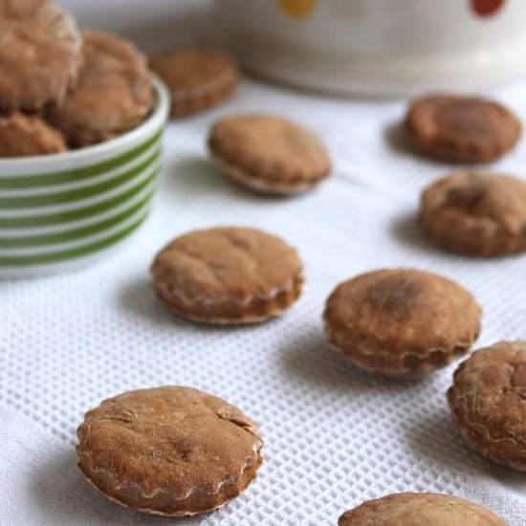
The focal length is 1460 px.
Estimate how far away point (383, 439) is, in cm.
37.6
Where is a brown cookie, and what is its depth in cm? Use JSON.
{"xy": [168, 451], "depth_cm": 34.5}
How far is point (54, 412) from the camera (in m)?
0.380
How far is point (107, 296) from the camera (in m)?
0.430
